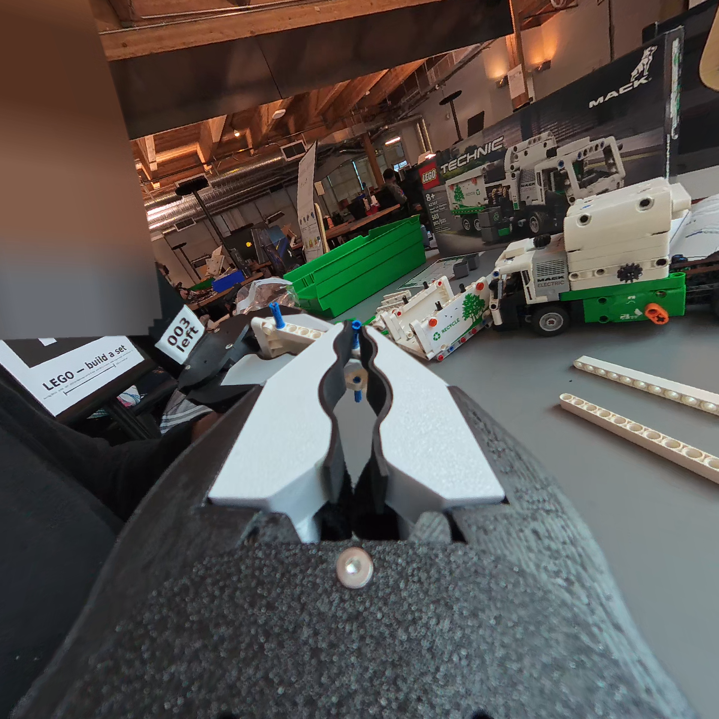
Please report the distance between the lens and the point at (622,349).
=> 0.228 metres
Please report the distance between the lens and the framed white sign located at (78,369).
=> 0.449 metres
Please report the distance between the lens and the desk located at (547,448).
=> 0.184 metres
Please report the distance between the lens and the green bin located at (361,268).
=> 0.612 metres
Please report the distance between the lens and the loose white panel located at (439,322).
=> 0.303 metres
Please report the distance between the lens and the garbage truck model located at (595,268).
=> 0.227 metres
